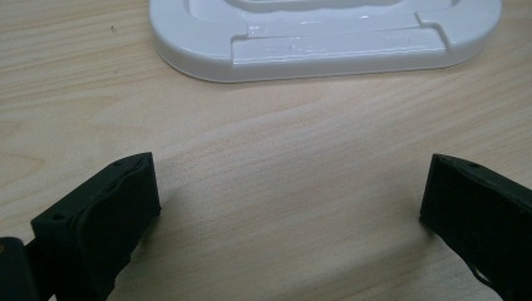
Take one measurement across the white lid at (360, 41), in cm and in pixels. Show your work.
Real size: about 14.6 cm
Opposite edges: (156, 41), (484, 41)
Size in the image = 484 - 156 = 328 px
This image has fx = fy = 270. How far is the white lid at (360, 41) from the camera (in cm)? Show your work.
Depth = focal length * real size / size in the image = 270 * 14.6 / 328 = 12.0 cm
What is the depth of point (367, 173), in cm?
10.3
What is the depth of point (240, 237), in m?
0.093
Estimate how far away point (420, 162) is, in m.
0.105
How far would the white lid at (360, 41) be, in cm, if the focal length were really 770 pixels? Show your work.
Depth = focal length * real size / size in the image = 770 * 14.6 / 328 = 34.3 cm
